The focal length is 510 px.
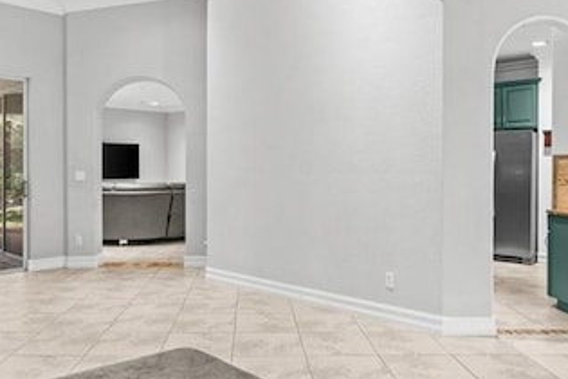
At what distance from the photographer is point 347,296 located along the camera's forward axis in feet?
13.9

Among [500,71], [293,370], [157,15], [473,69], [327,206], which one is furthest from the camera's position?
[500,71]

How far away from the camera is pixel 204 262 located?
6.37m

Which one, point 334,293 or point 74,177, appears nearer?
point 334,293

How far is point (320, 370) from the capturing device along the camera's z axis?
3.08 m

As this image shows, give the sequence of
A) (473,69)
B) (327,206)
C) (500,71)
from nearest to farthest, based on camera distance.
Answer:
(473,69), (327,206), (500,71)

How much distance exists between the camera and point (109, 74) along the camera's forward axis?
6.33m

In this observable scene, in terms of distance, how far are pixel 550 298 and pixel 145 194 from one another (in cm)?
571

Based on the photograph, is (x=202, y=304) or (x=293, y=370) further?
(x=202, y=304)

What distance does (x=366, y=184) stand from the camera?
4034 millimetres

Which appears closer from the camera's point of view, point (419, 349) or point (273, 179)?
point (419, 349)

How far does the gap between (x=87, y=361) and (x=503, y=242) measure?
568 centimetres

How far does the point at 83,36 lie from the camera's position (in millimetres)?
6312

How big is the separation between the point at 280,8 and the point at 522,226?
4.39 m

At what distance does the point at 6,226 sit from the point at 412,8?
544 centimetres

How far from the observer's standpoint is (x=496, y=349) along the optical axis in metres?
3.50

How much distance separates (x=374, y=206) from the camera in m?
4.01

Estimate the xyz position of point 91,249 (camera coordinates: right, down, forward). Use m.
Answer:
(-2.47, 0.76, 6.41)

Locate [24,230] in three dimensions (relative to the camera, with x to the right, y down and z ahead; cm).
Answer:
(-318, 49, 610)

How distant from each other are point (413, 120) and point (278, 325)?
183 cm

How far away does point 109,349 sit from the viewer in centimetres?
340

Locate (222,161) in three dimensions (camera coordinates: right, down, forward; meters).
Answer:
(-0.65, -0.29, 5.29)

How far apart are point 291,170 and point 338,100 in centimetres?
78
